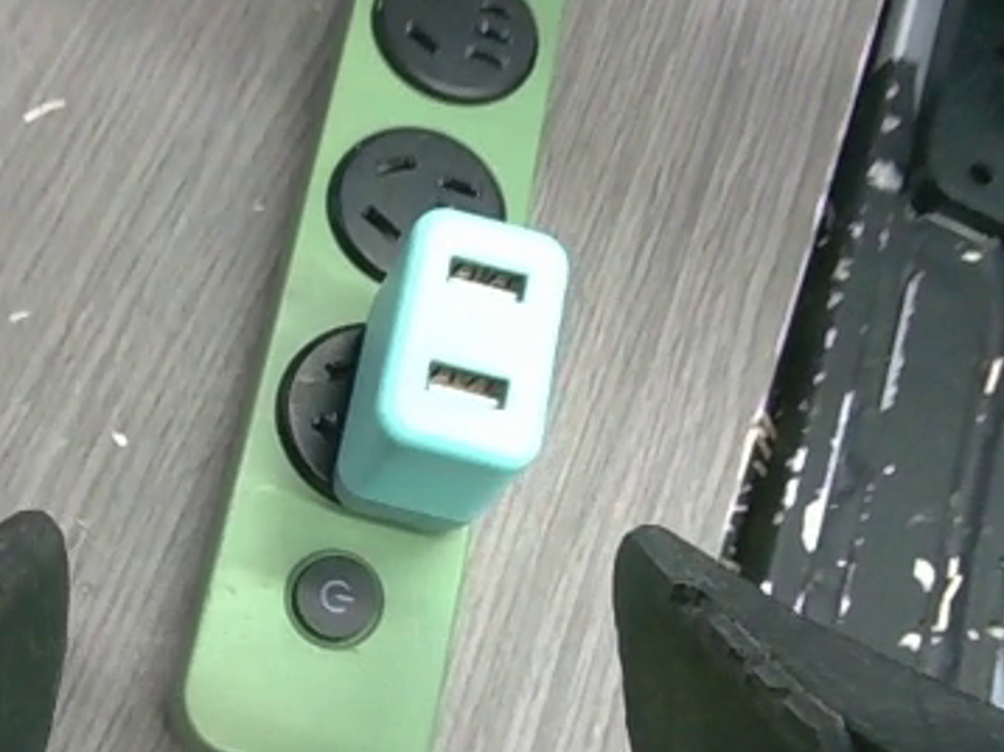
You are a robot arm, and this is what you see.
Check this for me: is the round black button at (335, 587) narrower than 33 millimeters?
yes

Does the round black button have to move left or right to be centred horizontally in the picture?
right

